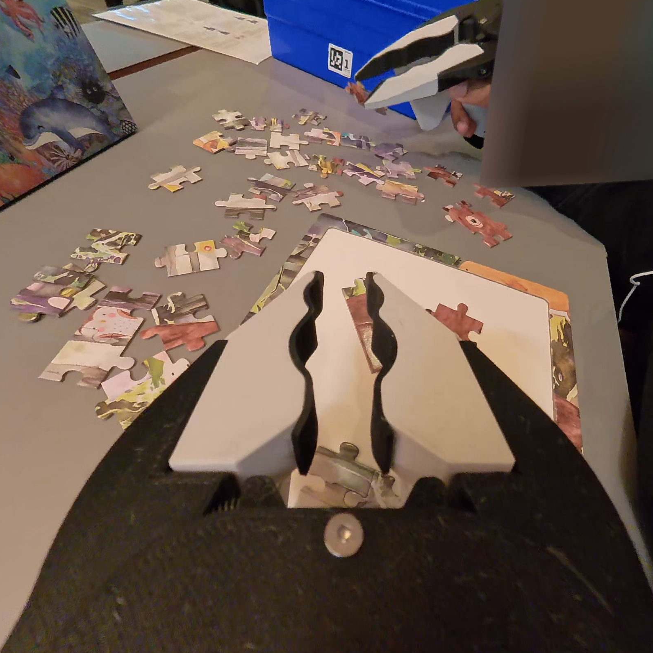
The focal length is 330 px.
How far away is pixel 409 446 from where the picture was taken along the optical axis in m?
0.068

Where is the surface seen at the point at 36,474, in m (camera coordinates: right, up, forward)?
(-0.130, -0.066, 0.163)

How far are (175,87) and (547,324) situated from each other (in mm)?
489

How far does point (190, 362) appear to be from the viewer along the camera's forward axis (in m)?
0.200

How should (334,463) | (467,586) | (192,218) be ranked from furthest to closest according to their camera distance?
(192,218) → (334,463) → (467,586)

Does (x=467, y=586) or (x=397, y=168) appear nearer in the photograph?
(x=467, y=586)

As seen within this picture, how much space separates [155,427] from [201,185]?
0.278 meters

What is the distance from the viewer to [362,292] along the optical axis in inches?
9.39

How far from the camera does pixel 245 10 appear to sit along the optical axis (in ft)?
5.650

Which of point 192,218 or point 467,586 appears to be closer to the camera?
point 467,586

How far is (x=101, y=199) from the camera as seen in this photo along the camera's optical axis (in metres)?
0.275

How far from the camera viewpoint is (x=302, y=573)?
0.048 meters

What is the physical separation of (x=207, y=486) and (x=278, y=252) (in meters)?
0.213

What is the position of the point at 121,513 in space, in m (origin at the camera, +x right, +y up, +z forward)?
(-0.035, -0.031, 0.061)

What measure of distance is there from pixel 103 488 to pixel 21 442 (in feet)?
0.492

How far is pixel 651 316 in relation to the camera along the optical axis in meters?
0.253

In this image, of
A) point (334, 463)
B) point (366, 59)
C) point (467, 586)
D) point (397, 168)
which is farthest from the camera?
point (366, 59)

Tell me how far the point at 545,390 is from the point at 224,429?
20.8cm

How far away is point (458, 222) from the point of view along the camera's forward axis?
0.298m

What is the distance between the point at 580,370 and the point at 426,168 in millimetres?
253

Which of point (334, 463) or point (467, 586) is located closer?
point (467, 586)

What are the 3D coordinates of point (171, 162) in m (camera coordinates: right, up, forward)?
(-0.143, 0.155, 0.313)

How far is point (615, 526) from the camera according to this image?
0.175ft
